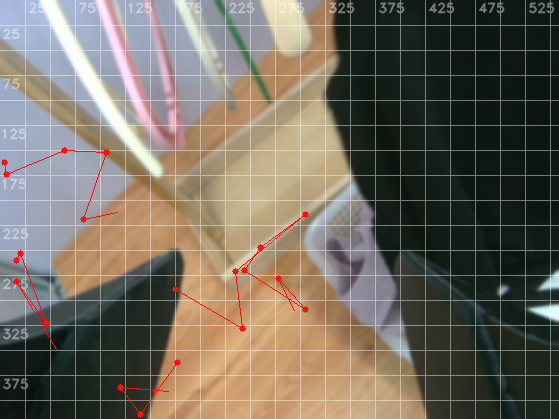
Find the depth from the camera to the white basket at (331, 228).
53.6 centimetres.
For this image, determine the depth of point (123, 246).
75.9 centimetres.
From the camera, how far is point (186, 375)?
60.4 centimetres.
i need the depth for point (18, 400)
6.2 centimetres.
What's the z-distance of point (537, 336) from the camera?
6.7 centimetres.
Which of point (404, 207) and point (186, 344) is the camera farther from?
Point (186, 344).
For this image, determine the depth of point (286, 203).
67.1 centimetres.
